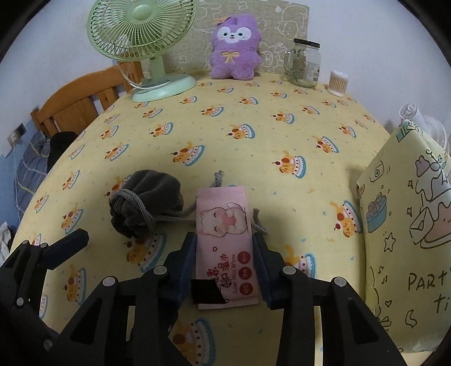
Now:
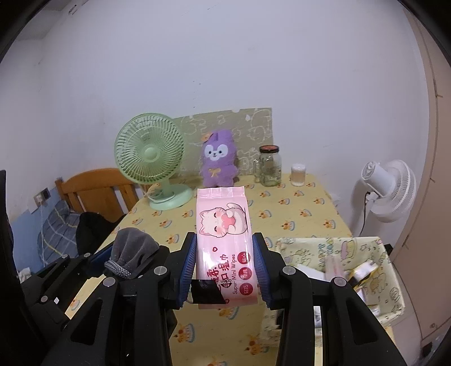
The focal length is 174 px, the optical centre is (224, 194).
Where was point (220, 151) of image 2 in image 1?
[240, 34]
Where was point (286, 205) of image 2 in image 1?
[333, 108]
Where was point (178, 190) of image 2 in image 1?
[175, 78]
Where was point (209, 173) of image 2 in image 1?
[222, 58]
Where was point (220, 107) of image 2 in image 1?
out of view
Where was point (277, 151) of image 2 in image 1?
[317, 46]
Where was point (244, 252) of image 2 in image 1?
moved
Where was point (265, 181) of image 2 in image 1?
[297, 78]
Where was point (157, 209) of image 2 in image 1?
[142, 101]
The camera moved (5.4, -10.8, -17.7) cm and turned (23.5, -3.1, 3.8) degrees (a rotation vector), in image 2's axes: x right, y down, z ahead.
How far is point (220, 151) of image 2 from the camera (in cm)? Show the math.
Same point in image 1: (240, 34)
Lens distortion: too large to triangulate
Depth by eye ≈ 62.1 cm
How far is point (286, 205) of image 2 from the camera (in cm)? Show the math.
Same point in image 1: (333, 108)
Lens distortion: too large to triangulate
Depth by eye ≈ 50.2 cm
